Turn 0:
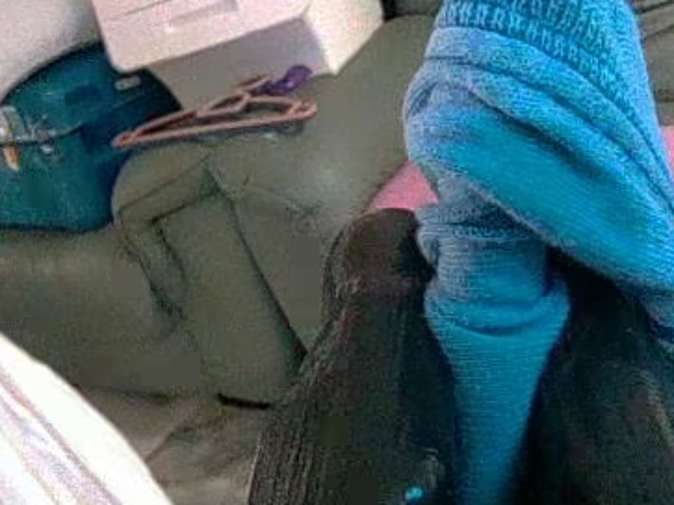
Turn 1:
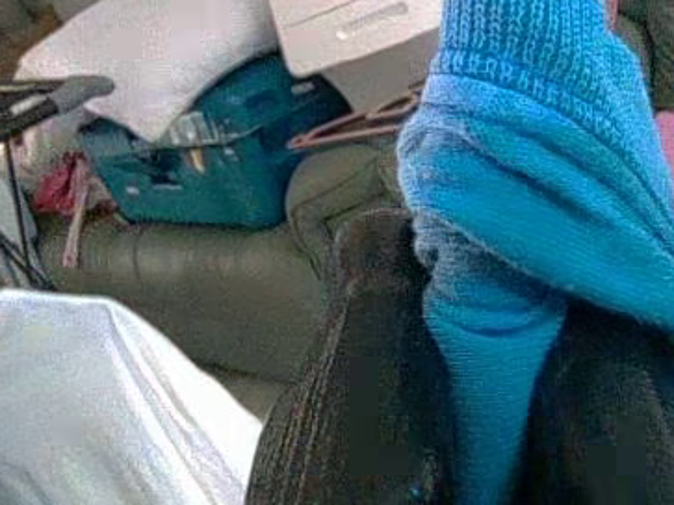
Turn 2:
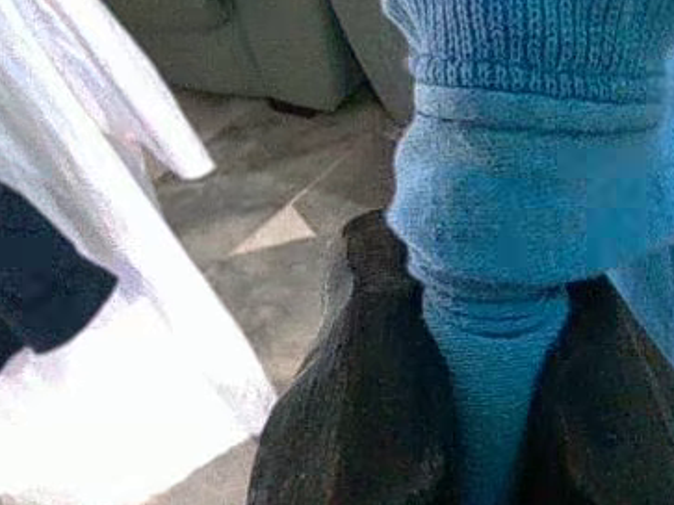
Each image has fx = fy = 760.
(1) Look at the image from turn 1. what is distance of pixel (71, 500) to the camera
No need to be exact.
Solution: That's 26 in.
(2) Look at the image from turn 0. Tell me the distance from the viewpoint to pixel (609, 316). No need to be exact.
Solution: 3 in.
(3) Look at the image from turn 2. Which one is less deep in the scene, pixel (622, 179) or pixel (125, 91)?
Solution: Pixel (622, 179) is the nearer one.
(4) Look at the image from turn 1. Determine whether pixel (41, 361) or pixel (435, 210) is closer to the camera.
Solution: Pixel (435, 210) is closer.
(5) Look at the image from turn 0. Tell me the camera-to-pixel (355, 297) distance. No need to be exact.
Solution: Somewhere near 3 in.
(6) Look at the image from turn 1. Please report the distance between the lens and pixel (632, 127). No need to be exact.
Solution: It's 3 in away.
